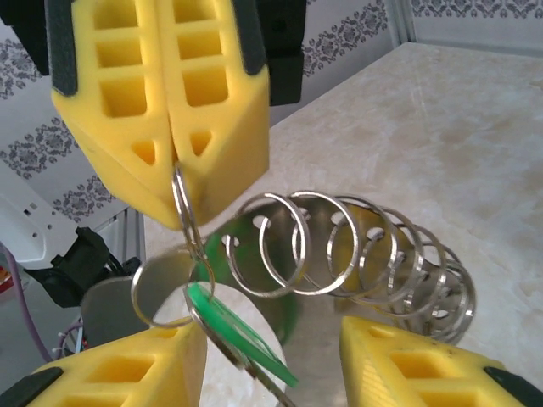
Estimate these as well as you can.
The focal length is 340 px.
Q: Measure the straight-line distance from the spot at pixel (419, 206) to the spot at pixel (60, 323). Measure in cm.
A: 59.3 cm
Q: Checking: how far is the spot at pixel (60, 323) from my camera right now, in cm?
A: 56.0 cm
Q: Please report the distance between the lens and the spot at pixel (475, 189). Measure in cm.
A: 38.7 cm
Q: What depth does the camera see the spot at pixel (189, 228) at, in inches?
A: 3.0 in
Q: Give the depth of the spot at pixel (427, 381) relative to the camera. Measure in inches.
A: 2.3 in
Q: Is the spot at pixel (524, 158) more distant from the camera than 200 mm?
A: yep
